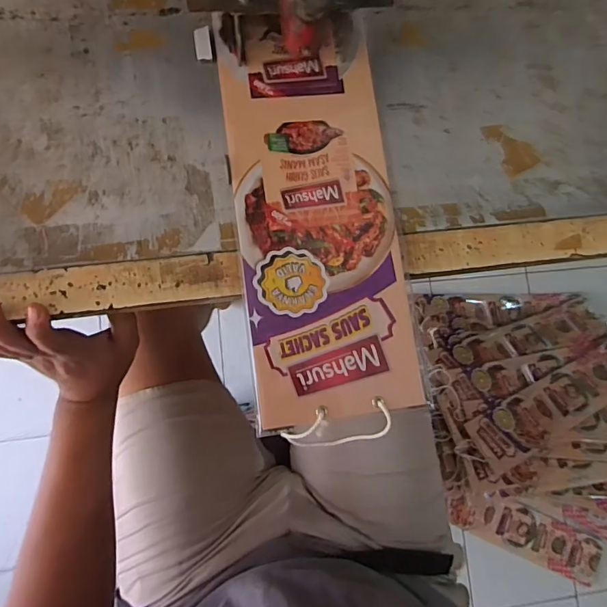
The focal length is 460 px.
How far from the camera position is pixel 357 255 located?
366mm

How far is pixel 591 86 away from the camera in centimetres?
41.6

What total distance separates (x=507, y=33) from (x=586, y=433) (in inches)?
42.64

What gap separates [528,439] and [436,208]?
90.5cm

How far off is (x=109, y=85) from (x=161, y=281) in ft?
0.523

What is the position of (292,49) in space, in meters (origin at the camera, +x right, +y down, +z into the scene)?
(-0.007, -0.176, 0.315)

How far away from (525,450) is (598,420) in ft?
0.861

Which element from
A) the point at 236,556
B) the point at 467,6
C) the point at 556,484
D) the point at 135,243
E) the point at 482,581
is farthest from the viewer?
the point at 482,581

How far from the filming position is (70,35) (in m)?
0.356

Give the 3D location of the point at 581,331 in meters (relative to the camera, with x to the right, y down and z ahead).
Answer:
(0.797, 0.080, 1.322)

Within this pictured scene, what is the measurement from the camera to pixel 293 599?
375mm

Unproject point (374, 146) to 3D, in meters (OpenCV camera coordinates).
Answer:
(0.059, -0.130, 0.377)

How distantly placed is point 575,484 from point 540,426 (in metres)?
0.218

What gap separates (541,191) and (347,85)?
0.626 ft

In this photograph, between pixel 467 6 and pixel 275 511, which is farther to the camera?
pixel 275 511

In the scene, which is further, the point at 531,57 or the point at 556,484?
the point at 556,484

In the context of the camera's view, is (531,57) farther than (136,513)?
No

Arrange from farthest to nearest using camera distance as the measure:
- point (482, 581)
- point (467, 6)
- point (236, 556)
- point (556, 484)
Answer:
point (482, 581) → point (556, 484) → point (236, 556) → point (467, 6)

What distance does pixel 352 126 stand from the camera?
37.6 cm

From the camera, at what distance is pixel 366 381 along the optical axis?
35.6cm

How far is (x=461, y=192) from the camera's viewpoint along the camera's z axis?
0.388 meters

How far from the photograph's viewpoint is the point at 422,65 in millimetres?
395

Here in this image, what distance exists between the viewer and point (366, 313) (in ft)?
1.184
